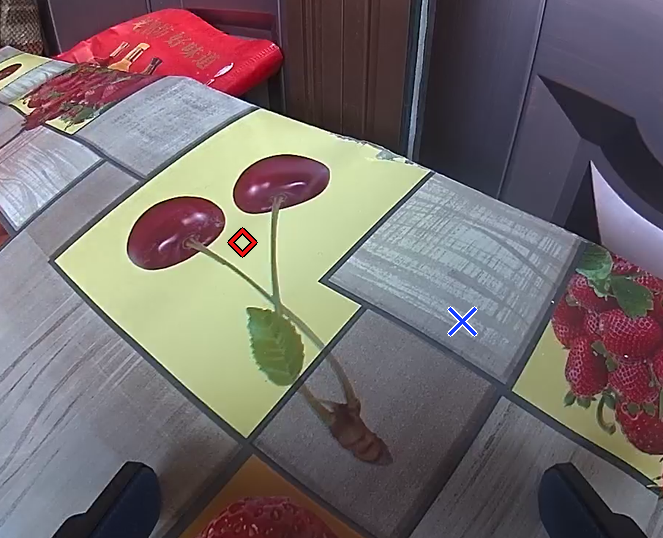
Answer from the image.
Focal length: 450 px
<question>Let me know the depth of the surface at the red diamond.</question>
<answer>0.162 m.</answer>
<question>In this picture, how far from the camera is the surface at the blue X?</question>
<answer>0.134 m.</answer>
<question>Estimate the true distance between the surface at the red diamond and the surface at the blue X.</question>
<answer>0.081 m.</answer>
